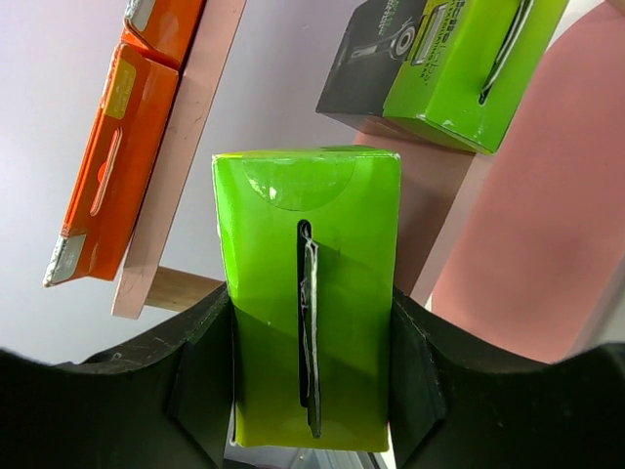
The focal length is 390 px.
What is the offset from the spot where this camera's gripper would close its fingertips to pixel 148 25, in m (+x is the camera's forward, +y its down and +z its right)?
(0.001, -0.100, -0.061)

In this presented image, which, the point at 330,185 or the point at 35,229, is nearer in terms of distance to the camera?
the point at 330,185

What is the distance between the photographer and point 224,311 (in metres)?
0.112

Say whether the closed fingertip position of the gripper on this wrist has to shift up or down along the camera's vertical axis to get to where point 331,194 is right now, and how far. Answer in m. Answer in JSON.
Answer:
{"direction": "up", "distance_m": 0.029}

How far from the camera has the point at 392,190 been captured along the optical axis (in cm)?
10.3

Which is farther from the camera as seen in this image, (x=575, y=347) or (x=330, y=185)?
(x=575, y=347)

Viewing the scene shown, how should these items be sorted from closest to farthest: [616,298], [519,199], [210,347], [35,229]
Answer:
[210,347] < [616,298] < [519,199] < [35,229]

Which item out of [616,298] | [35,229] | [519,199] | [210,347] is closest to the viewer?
[210,347]

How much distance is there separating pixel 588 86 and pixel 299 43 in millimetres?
306

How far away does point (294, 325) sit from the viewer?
0.364ft

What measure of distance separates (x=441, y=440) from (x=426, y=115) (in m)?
0.161

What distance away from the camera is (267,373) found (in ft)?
0.377

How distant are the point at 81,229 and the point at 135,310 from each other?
79mm

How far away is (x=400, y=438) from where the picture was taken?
0.101 metres

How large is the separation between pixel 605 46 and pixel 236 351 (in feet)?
1.427

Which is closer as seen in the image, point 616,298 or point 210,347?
point 210,347

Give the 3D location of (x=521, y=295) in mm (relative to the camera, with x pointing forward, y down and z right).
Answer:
(357, 58, 198)

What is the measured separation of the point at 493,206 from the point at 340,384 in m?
0.367

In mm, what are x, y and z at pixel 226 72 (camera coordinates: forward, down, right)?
(448, -188, -99)

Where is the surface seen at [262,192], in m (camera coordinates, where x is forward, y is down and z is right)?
(0.103, -0.011, -0.013)

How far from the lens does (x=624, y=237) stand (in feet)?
0.968

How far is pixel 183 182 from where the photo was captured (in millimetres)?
185

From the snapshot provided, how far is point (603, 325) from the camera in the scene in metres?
0.307

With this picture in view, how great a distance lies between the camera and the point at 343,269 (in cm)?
10.7

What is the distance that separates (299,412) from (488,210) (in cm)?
37.6

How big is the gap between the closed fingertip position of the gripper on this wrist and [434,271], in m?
0.126

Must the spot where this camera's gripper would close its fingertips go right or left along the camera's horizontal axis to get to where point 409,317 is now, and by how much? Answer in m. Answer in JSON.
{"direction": "right", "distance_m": 0.029}
